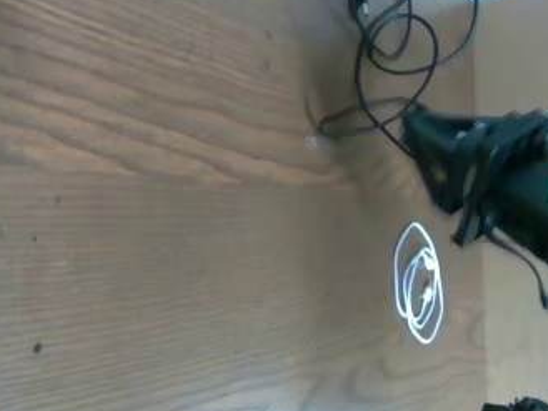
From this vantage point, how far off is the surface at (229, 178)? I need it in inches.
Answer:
16.3 inches, roughly.
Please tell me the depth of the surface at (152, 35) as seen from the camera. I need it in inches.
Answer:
Looks like 14.1 inches.
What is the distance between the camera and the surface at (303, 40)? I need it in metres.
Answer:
Looks like 0.516 metres.
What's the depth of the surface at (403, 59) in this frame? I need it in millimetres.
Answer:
About 717 millimetres.
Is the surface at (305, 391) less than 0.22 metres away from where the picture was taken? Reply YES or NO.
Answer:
NO.
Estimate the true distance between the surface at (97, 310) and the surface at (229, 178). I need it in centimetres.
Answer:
Around 15.1 centimetres.
